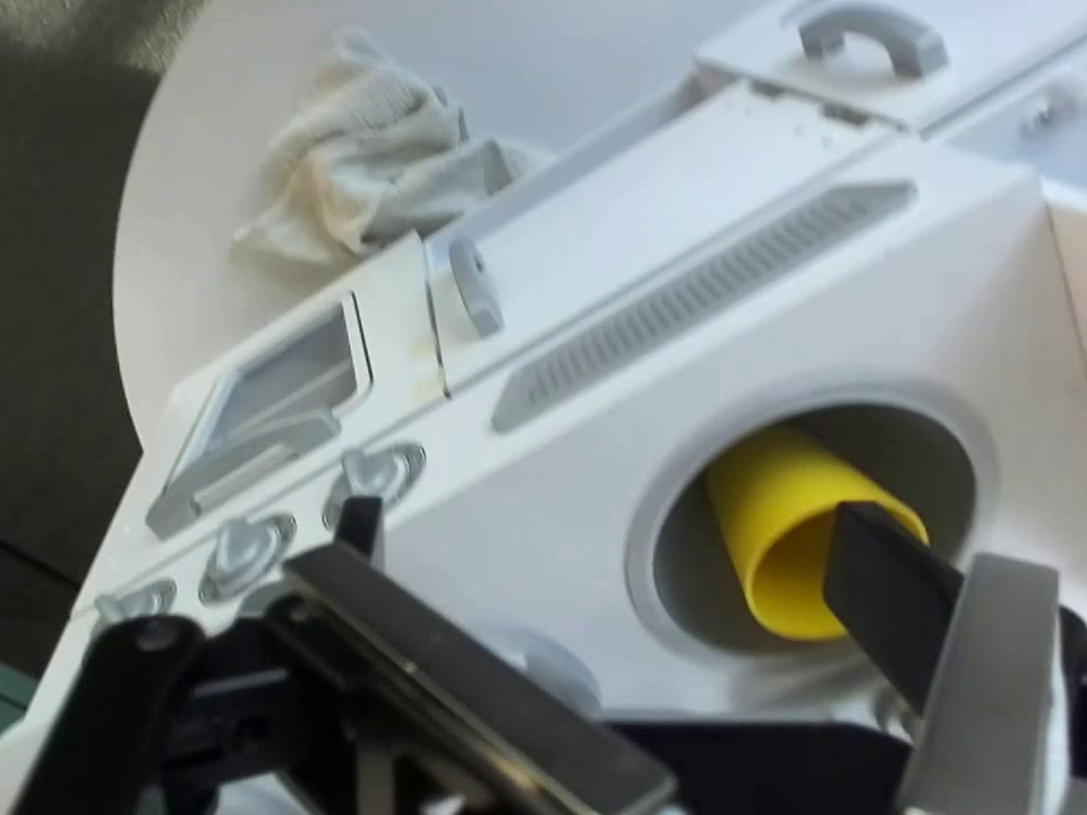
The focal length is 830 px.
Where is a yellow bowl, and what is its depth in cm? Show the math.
Position in the image: (771, 499)
Edge pixels: (740, 591), (853, 466)
Size in pixels = √((853 - 740)² + (591 - 466)²) = 169 px
Actual size ≈ 6.9 cm
Depth = focal length · actual size / size in pixels = 830 · 6.9 / 169 = 33.9 cm
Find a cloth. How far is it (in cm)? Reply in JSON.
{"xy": [392, 148], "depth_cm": 67.1}
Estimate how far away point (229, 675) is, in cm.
10.6
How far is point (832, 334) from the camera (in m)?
0.313
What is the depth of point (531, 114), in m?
0.682
